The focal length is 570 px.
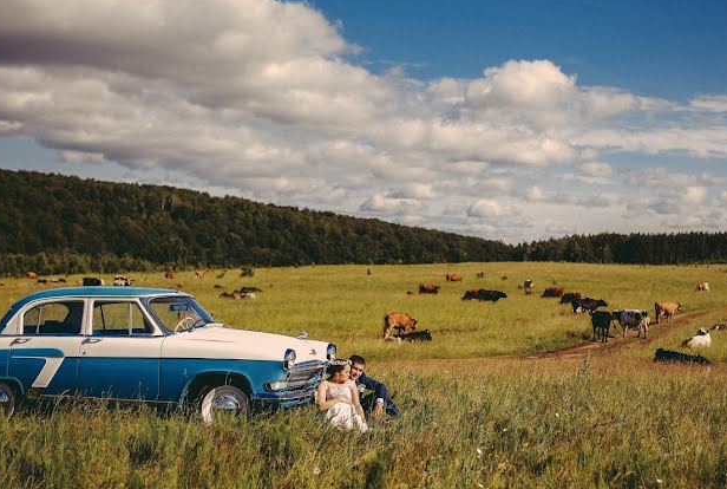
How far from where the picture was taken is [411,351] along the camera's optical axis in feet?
73.1

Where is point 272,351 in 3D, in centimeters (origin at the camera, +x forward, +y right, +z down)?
(843, -131, 157)

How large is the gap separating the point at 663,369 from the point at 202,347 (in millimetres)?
13252

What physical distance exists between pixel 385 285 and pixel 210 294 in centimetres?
1629

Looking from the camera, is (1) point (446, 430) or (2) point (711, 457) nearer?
(2) point (711, 457)

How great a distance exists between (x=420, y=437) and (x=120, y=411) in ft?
13.9

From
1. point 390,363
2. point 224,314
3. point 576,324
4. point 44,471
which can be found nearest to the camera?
point 44,471

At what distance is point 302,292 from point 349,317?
15.8 m

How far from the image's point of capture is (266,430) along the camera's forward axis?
7.15 meters

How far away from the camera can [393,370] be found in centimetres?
1529

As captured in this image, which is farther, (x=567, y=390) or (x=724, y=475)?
(x=567, y=390)

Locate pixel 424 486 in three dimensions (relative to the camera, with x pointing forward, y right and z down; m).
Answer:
(5.27, 0.58, 2.28)

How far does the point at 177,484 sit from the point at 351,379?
141 inches

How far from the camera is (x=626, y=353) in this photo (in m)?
21.2

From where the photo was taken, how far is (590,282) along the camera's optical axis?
54.2m

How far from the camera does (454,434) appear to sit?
722 centimetres

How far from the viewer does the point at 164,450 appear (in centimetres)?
645

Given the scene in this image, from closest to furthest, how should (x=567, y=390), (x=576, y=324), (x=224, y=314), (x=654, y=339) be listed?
(x=567, y=390) → (x=654, y=339) → (x=576, y=324) → (x=224, y=314)

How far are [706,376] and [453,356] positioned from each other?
10248mm

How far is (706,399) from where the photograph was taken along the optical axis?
9.93 meters

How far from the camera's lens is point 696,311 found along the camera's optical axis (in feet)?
127

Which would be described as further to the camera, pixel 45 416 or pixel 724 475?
pixel 45 416

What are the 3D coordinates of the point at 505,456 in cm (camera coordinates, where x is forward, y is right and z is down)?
(627, 162, 241)
